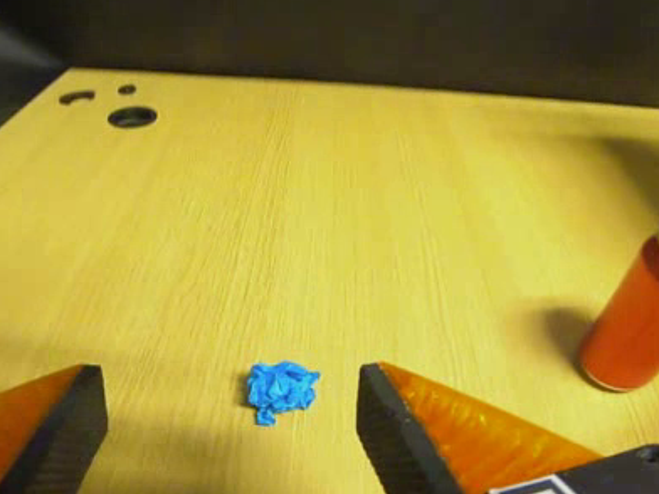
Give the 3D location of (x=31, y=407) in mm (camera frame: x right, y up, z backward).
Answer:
(-74, -52, -121)

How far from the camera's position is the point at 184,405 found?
0.899ft

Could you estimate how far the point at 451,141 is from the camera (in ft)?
1.811

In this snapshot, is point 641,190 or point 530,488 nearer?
point 530,488

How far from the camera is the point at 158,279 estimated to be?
351 mm

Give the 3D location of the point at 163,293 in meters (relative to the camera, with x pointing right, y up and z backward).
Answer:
(-0.106, -0.037, -0.341)

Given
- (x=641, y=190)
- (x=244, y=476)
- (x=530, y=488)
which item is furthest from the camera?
(x=641, y=190)

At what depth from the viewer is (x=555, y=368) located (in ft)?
1.055

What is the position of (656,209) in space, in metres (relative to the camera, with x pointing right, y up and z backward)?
(0.335, 0.023, -0.478)

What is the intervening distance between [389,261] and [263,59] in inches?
12.96

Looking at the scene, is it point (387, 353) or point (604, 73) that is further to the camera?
point (604, 73)

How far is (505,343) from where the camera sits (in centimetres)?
33.8

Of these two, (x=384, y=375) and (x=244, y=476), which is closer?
(x=384, y=375)

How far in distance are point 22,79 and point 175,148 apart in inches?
11.06

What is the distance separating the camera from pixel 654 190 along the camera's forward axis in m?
0.504

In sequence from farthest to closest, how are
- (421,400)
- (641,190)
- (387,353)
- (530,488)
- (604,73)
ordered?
(604,73) > (641,190) > (387,353) > (421,400) > (530,488)

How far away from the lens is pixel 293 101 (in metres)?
0.596

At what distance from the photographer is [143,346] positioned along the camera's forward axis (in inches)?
11.93

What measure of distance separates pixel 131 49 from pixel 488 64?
0.423 meters

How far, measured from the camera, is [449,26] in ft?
1.769

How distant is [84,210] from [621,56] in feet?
2.071

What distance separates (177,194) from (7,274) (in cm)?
16.2

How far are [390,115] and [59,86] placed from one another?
1.340 ft
